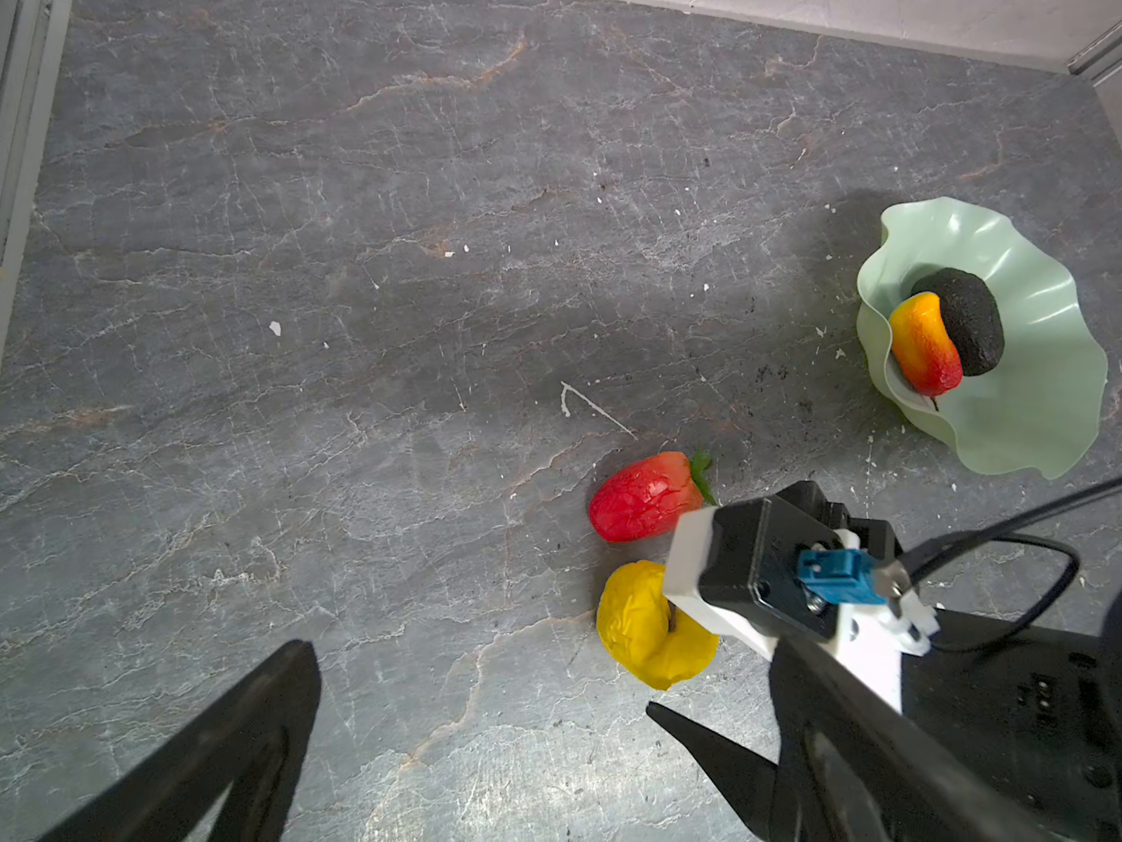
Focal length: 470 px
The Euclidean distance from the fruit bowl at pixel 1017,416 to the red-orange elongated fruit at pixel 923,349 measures 108 mm.
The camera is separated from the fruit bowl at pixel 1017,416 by 399 mm.
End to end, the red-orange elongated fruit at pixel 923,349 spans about 77 mm.
